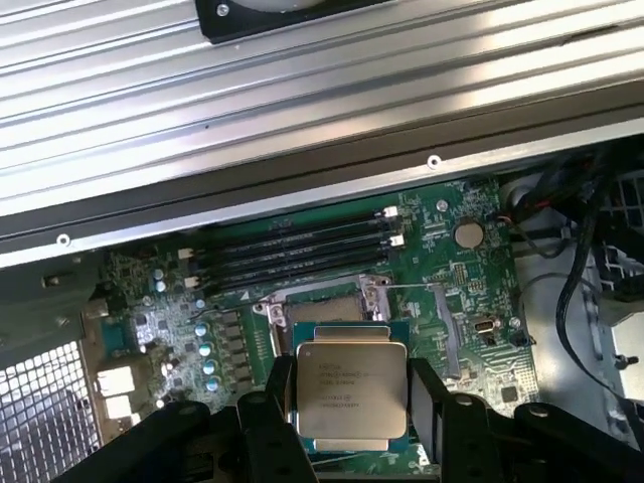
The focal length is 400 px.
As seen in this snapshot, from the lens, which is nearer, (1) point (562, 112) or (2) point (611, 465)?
(2) point (611, 465)

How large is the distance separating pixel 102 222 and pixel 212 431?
90mm

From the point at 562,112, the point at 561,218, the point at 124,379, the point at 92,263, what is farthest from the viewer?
the point at 561,218

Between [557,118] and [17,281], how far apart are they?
9.51 inches

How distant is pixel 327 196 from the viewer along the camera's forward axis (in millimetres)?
143

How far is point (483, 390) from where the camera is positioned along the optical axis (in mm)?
294

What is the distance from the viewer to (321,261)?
0.965ft

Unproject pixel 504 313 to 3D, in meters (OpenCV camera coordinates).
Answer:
(0.136, 0.050, 0.293)

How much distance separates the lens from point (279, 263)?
0.967 ft

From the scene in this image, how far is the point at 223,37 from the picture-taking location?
0.312 m

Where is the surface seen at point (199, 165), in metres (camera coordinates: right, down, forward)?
(-0.100, -0.066, 0.323)

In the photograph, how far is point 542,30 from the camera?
308mm

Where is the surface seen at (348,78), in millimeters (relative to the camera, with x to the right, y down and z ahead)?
(22, -134, 317)

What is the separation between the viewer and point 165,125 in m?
0.323

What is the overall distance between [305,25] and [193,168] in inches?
5.76

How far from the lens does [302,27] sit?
1.039 ft

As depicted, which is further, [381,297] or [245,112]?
[245,112]

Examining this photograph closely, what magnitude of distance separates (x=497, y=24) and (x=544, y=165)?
118 millimetres

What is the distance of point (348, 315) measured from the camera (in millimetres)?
290

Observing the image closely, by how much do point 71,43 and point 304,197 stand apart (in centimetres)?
31.1

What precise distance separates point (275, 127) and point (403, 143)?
7.95 inches

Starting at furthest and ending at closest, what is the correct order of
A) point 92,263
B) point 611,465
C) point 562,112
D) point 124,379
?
point 124,379
point 92,263
point 562,112
point 611,465

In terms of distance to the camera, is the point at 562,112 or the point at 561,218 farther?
the point at 561,218
